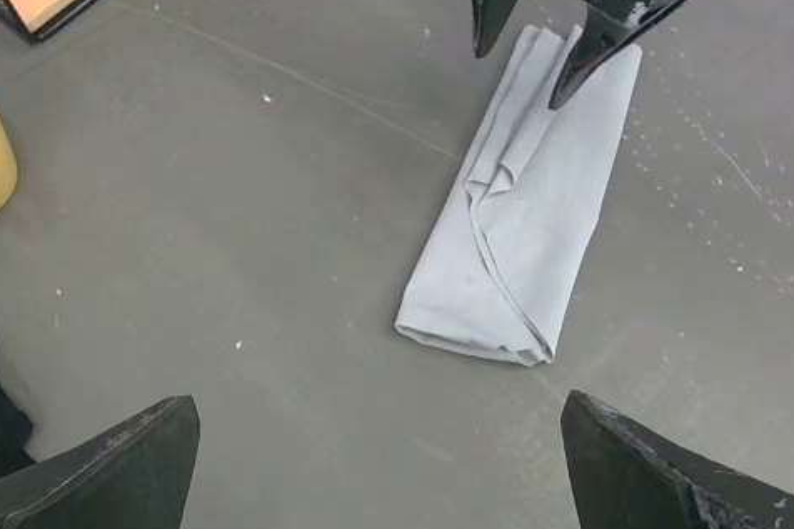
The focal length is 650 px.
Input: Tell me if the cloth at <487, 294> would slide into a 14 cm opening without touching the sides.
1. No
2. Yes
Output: 2. Yes
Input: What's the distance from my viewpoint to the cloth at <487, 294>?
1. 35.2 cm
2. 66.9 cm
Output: 1. 35.2 cm
